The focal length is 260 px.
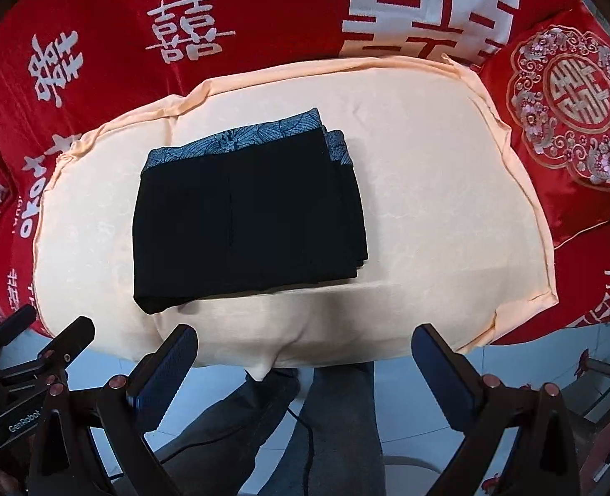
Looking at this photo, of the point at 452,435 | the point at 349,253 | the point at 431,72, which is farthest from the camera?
the point at 452,435

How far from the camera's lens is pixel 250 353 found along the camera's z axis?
32.0cm

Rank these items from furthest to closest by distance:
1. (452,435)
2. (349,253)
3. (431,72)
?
(452,435), (431,72), (349,253)

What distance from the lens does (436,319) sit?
0.294 m

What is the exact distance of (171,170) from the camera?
0.293 metres

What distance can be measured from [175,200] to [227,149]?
9.1cm

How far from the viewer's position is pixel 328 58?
373 mm

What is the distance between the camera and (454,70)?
34.3 centimetres

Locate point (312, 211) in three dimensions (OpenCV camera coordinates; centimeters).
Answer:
(0.8, -3.8, 26.7)

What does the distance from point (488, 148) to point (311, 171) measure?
1.023 ft

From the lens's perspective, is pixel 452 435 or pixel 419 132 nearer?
pixel 419 132

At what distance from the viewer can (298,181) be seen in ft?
0.903

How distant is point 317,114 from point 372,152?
0.340ft

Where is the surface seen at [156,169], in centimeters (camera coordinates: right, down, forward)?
(-20.1, -10.7, 29.3)

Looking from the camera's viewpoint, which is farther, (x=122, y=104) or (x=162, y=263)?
(x=122, y=104)

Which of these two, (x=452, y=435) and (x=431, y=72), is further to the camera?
(x=452, y=435)

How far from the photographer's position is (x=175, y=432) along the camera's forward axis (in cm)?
79.7

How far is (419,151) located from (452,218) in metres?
0.110

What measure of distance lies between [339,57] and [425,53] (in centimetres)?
17.2

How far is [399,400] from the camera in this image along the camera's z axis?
0.768 meters

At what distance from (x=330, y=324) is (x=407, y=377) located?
0.691m

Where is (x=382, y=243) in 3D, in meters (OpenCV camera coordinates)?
(0.097, -0.006, 0.311)

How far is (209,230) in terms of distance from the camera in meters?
0.278
